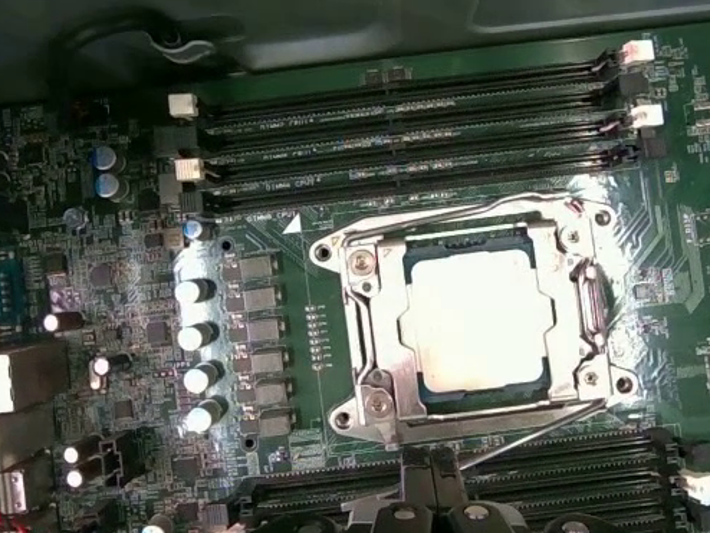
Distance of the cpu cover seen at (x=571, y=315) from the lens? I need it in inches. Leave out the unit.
7.1

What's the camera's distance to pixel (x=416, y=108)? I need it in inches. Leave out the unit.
7.4

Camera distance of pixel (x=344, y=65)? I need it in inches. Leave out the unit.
7.5

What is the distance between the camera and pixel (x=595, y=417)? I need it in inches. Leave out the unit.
7.3

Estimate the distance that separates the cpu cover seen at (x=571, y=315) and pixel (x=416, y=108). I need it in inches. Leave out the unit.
3.4

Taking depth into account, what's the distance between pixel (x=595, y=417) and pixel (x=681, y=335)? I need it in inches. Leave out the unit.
1.6

